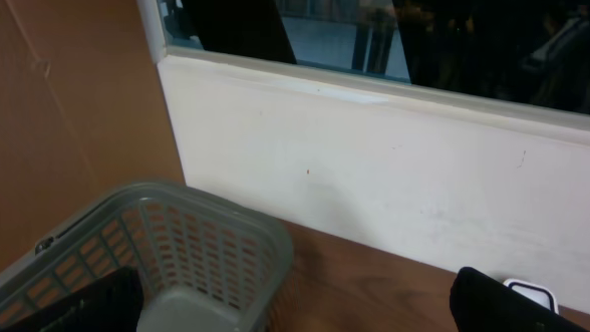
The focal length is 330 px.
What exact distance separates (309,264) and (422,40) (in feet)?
1.632

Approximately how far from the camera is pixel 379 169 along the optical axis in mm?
635

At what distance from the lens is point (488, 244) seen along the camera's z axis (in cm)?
63.8

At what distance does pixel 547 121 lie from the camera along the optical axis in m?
0.488

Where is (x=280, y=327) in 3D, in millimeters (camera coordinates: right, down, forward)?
(-28, 305, 610)

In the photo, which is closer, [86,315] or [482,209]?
[86,315]

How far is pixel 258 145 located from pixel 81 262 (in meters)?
0.392

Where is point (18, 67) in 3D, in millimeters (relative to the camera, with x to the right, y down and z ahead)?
(-389, -138, 454)

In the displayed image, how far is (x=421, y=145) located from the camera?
0.574 metres

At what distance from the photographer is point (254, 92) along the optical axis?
643mm

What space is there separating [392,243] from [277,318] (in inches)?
11.97

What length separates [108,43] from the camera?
57.4 centimetres

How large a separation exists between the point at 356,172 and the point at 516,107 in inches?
11.40

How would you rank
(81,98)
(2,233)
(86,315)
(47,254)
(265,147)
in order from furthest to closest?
(265,147) → (81,98) → (2,233) → (47,254) → (86,315)

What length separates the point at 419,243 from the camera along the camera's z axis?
0.705 metres

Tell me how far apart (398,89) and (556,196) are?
0.313m

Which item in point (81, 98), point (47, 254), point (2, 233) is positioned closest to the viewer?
point (47, 254)

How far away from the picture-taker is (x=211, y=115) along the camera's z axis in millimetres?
722

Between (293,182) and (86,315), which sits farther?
(293,182)

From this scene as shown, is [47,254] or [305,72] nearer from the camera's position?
[47,254]

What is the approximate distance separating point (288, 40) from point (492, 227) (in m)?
0.518

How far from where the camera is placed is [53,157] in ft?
1.736

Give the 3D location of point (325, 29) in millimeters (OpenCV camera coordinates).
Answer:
(53, -234, 561)
